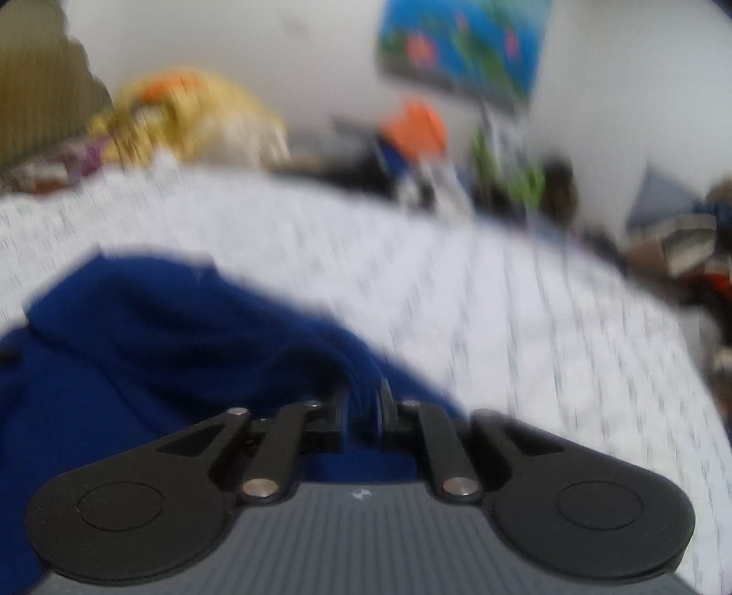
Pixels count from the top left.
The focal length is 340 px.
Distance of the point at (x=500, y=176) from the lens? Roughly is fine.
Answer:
210 centimeters.
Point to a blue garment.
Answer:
(x=151, y=348)
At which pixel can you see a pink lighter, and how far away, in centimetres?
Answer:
Pink lighter not visible.
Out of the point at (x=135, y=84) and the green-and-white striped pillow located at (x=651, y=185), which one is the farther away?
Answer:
No green-and-white striped pillow in view.
